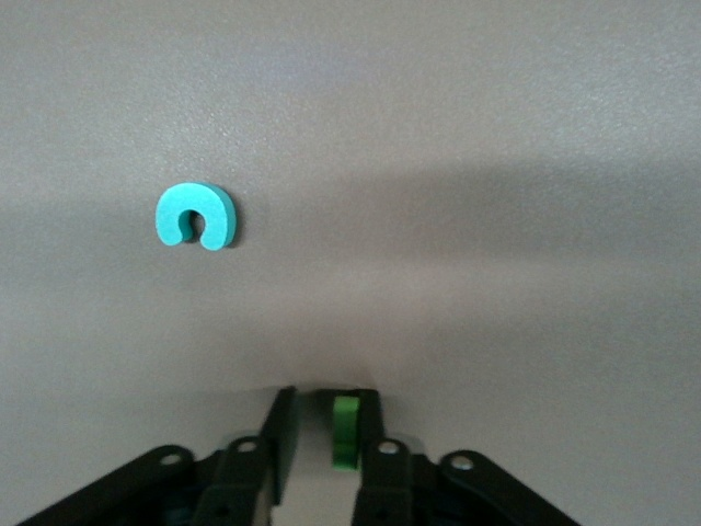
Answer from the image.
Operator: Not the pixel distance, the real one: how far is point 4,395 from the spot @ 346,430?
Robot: 13.8 cm.
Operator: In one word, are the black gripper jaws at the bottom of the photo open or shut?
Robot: Open
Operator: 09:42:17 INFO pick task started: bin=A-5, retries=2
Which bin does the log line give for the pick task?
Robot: A-5
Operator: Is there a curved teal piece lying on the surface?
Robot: Yes, there is
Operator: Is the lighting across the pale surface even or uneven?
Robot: Uneven, with soft shadows
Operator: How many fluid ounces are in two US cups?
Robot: 16 fluid ounces
